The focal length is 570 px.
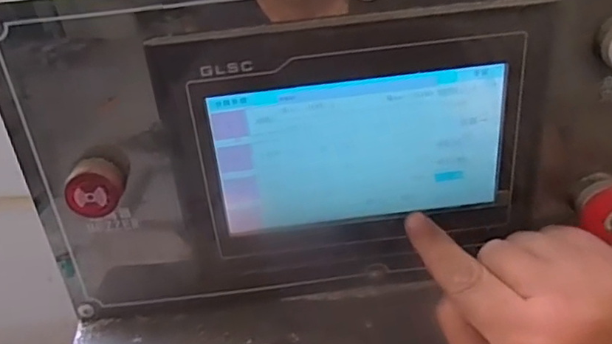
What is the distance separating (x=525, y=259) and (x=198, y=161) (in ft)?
0.56

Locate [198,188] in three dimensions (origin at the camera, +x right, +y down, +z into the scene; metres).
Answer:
(-0.058, 0.009, 0.306)

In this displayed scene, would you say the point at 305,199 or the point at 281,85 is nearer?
the point at 281,85

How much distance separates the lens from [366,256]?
1.146 ft

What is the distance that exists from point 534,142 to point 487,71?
0.05 meters

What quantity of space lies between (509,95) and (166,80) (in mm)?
176

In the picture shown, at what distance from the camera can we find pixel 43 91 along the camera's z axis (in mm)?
286

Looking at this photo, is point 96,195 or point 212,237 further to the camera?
point 212,237

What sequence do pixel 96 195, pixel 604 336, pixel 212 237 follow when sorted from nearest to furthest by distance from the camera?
pixel 604 336 < pixel 96 195 < pixel 212 237

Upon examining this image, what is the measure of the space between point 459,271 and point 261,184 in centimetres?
11.2

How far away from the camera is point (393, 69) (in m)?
0.28

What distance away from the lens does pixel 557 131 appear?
31.3cm

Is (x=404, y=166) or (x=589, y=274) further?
(x=404, y=166)

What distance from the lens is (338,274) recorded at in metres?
0.36

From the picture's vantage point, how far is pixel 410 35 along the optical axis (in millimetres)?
273

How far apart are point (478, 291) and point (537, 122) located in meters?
0.10

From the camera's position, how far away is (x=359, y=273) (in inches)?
14.18

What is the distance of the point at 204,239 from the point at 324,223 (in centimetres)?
6.9

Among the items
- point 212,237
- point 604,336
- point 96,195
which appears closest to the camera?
point 604,336

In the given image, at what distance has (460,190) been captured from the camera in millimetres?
328

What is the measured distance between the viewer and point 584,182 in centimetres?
33.5

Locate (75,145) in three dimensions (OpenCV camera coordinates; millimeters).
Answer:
(-126, -15, 306)

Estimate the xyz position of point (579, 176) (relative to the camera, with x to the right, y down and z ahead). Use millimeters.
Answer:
(158, 2, 332)
